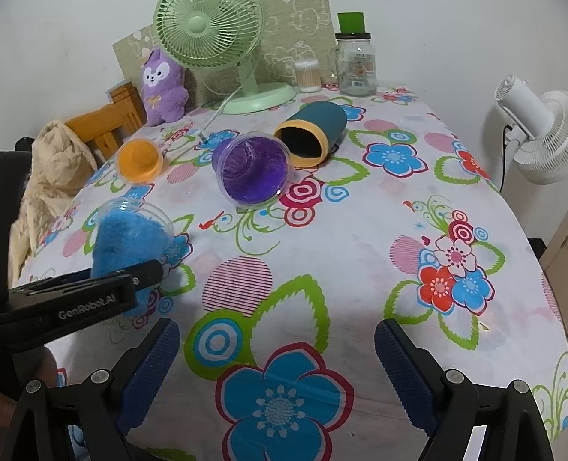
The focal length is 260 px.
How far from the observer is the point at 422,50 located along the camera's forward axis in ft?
1.580

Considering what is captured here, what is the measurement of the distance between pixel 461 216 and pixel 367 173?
114 millimetres

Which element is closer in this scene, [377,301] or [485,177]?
[377,301]

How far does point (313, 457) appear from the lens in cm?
10.6

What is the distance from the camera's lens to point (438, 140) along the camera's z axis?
320 millimetres

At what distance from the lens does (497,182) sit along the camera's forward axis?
2.266ft

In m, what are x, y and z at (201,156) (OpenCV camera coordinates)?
(-0.128, -0.118, 0.387)

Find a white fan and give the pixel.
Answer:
(545, 128)

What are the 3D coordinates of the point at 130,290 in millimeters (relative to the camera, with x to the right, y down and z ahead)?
(-82, 31, 122)

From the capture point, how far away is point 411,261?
19.1 centimetres

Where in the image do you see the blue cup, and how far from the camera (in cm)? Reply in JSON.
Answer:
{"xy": [124, 243], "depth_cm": 17.1}

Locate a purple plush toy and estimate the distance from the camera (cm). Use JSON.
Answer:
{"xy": [163, 85], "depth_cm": 52.7}

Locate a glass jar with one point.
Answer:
(356, 59)

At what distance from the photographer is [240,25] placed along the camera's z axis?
1.131 feet

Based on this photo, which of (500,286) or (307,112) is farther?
(307,112)

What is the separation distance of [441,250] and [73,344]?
352mm

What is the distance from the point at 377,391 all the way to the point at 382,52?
2.250ft

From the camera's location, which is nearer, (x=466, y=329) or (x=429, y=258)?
(x=466, y=329)

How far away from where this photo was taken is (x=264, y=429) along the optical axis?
123 millimetres

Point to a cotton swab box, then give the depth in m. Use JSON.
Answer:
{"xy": [307, 75], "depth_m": 0.518}

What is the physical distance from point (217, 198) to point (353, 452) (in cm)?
27.3

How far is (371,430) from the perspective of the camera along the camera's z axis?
112mm

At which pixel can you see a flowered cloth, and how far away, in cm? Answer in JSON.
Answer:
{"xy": [343, 256], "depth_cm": 20.7}
